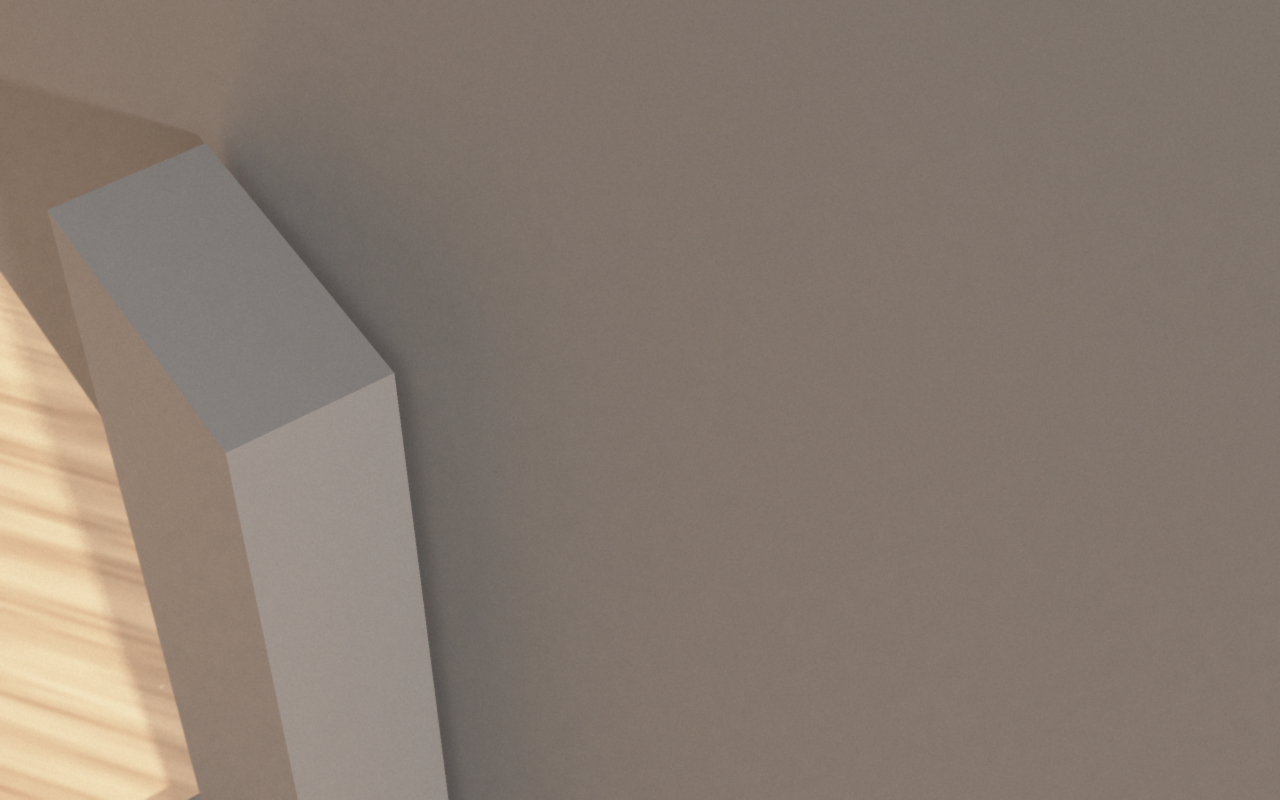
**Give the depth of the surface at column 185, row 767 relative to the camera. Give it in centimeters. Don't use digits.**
Sixty-two centimetres

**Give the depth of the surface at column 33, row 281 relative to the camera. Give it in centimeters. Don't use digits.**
Fifty-three centimetres

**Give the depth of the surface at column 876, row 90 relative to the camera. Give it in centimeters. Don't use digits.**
Nineteen centimetres

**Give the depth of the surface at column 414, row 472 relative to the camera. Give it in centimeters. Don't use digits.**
Thirty-five centimetres

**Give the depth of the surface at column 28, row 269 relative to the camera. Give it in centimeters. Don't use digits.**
Fifty-three centimetres

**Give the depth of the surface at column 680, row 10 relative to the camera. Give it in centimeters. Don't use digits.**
Twenty-two centimetres

